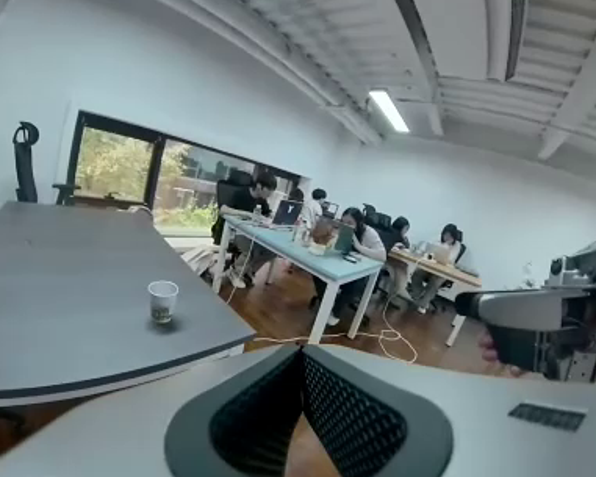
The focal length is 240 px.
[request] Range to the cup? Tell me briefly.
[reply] About 0.53 m.
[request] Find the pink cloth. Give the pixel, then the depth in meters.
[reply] I can't answer that: there isn't a pink cloth in the photo.
